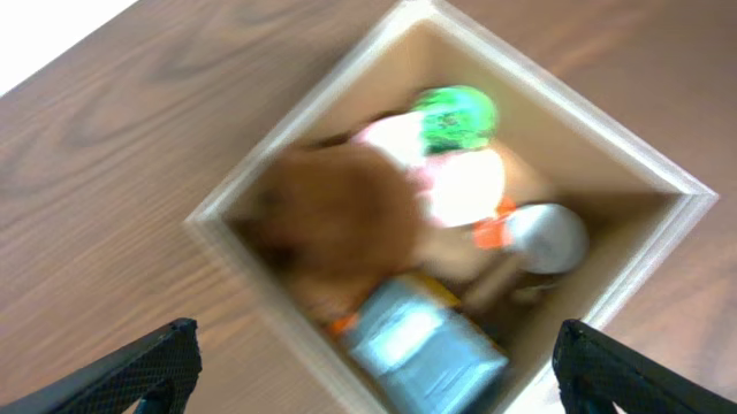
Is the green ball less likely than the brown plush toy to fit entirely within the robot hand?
No
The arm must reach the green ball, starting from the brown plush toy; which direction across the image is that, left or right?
Right
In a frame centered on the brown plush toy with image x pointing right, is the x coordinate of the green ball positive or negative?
Positive
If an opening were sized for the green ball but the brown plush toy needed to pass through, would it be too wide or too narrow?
Too narrow
